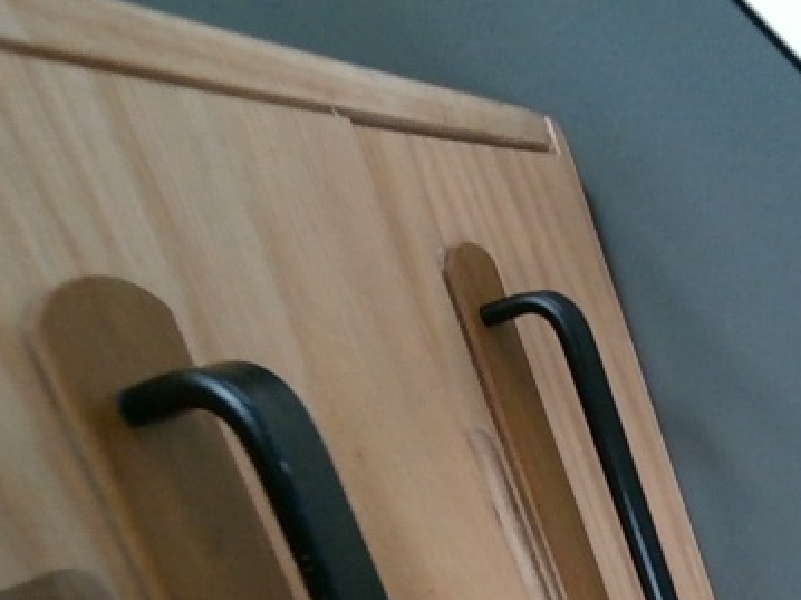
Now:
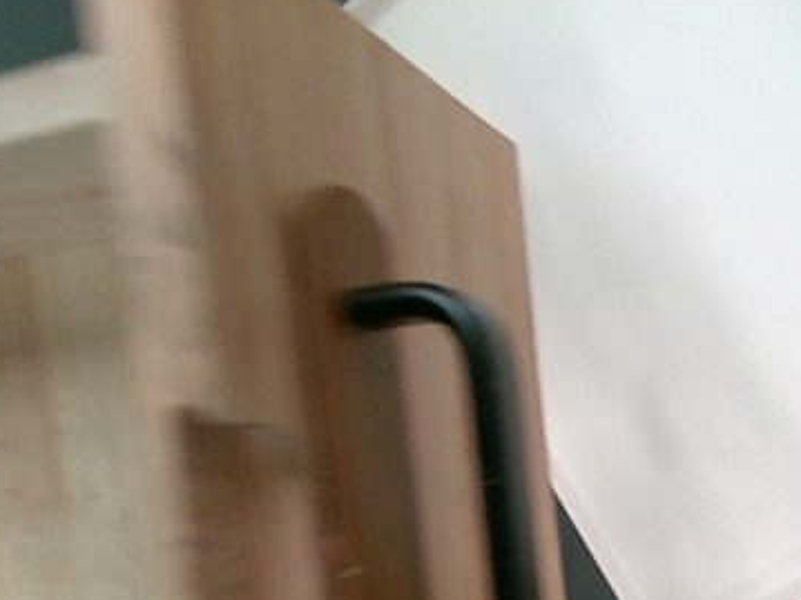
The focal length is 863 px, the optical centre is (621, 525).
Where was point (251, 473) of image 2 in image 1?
moved
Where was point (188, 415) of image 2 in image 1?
moved
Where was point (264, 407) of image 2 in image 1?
moved
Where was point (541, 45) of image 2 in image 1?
out of view
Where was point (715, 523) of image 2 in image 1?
out of view
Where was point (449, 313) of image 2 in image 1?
moved
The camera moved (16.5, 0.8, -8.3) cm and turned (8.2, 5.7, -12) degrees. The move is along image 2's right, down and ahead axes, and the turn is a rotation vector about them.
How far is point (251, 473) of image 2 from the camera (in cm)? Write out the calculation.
Match in image 1: it moved, so can't triangulate
Estimated depth ~ 15.7 cm
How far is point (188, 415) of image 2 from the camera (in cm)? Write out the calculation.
Match in image 1: it moved, so can't triangulate
Estimated depth ~ 14.4 cm
